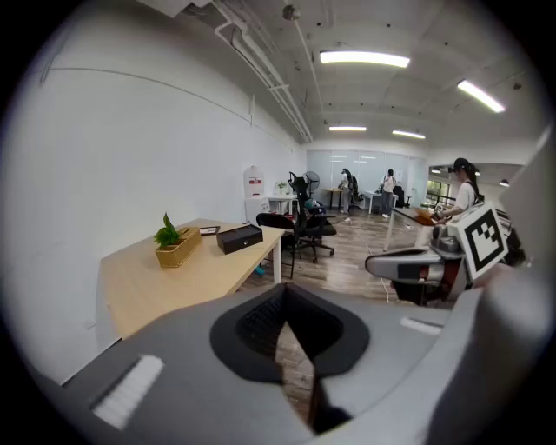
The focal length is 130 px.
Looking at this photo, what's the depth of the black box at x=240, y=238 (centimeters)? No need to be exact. 69
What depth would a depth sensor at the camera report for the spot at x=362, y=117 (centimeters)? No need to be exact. 348
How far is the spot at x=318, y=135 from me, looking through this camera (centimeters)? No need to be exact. 459
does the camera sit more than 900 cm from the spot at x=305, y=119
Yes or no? no
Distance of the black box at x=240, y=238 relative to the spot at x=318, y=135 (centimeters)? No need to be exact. 556
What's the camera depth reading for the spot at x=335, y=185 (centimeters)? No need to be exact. 488
